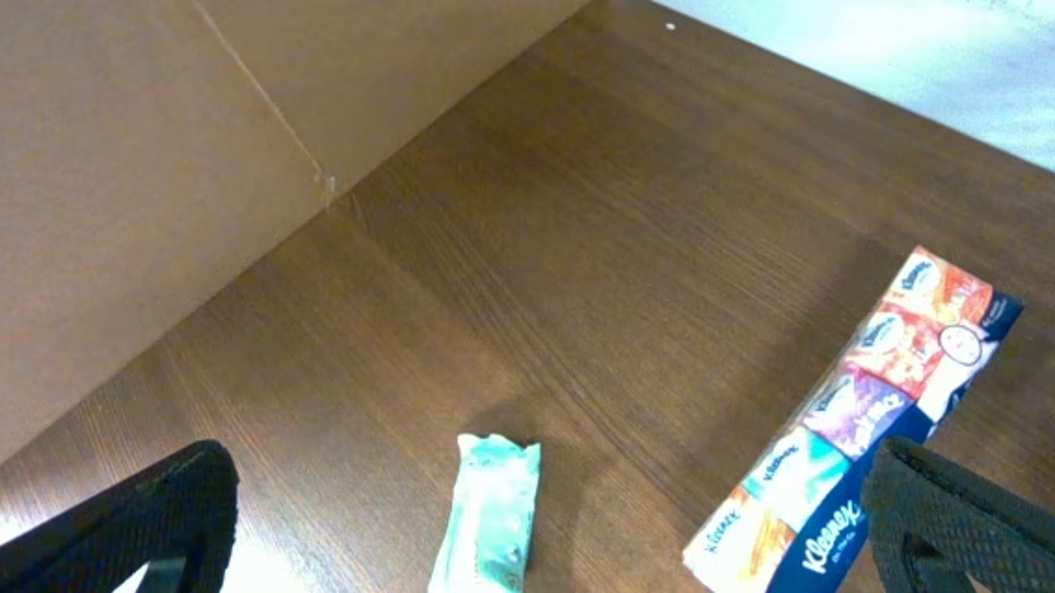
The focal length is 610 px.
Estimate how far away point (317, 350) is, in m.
0.52
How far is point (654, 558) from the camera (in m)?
0.39
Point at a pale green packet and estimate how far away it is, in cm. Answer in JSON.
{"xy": [480, 566], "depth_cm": 36.5}
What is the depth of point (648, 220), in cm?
53.9
